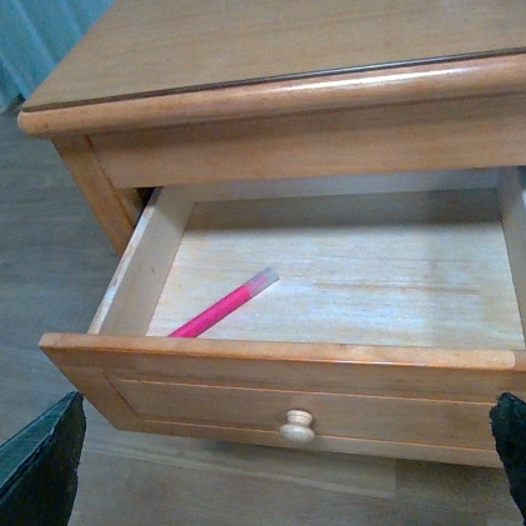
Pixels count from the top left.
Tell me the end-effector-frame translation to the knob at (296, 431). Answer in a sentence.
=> You'd move 0.031 m to the right, 0.182 m down and 0.171 m forward.
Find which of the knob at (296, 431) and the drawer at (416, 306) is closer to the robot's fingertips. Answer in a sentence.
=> From the fingertips, the nearer of the knob at (296, 431) and the drawer at (416, 306) is the knob.
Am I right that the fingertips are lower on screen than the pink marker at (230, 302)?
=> Yes.
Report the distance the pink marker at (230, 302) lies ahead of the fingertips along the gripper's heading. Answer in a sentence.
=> The forward offset of the pink marker at (230, 302) from the gripper's fingertips along the gripper's axis is 0.323 m.
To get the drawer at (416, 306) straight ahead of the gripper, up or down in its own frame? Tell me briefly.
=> Shift down.
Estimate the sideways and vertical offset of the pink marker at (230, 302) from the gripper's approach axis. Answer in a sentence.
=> It's 0.016 m to the left and 0.171 m down in the gripper's frame.
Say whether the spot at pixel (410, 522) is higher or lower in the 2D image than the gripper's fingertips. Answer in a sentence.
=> The spot at pixel (410, 522) is lower in the 2D image.
